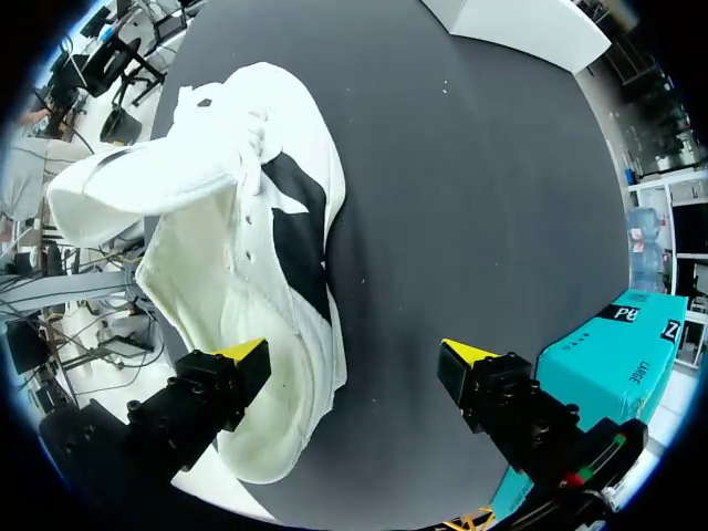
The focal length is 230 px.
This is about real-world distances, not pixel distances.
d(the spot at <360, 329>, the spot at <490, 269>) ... 12.6 cm
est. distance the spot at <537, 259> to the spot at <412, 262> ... 13.8 cm
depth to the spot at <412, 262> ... 18.4 cm
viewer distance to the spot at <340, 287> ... 18.4 cm
